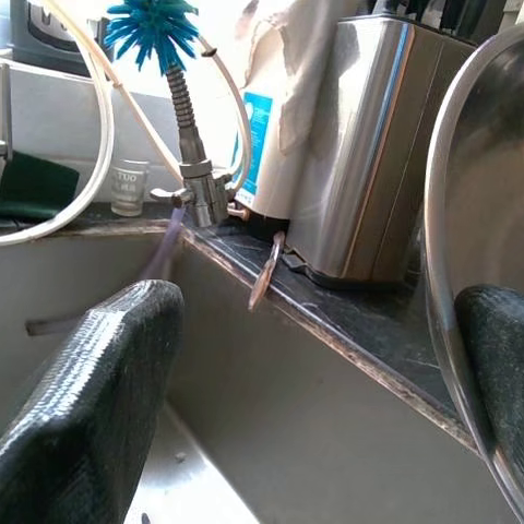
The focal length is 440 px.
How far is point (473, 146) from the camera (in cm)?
14.7
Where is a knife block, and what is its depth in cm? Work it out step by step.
Position in the image: (364, 154)
Edges: (330, 281), (410, 22)
Size in pixels = √((410 − 330)² + (281 − 22)²) = 271 px
Real size ≈ 23.1 cm
Distance from the camera = focal length × real size / size in pixels = 440 × 23.1 / 271 = 37.5 cm
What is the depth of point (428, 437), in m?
0.285
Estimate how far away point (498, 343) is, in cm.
8.1
